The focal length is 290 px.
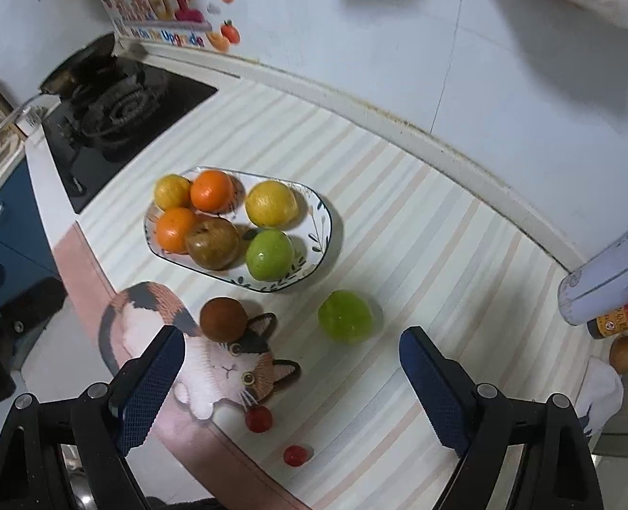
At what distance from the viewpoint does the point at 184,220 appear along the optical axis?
1.153 feet

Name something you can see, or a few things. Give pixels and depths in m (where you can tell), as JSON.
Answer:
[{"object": "round brown fruit", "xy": [224, 319], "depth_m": 0.307}, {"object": "round green fruit", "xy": [345, 316], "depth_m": 0.300}, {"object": "striped mat", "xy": [436, 258], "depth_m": 0.370}, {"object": "silver can", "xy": [616, 277]}]

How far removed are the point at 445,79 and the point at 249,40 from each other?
39.0 centimetres

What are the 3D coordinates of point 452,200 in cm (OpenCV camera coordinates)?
(21.0, -8.0, 40.4)

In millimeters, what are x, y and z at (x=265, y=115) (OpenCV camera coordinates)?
(-86, -259, 498)

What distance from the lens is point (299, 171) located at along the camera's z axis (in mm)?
439

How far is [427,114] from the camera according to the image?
371mm

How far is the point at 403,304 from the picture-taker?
0.350 metres

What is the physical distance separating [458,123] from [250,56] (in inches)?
17.13

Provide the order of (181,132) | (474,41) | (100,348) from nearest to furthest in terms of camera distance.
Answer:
1. (474,41)
2. (100,348)
3. (181,132)

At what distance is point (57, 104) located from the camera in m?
0.691

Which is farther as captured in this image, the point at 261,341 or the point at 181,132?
the point at 181,132

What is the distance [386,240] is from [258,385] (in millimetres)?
245

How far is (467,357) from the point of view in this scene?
31.7 cm

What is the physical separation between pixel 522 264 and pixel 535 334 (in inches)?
4.11

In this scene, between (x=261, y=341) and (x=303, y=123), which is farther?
(x=303, y=123)

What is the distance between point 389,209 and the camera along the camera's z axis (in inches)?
15.88

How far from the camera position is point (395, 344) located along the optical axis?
331 mm
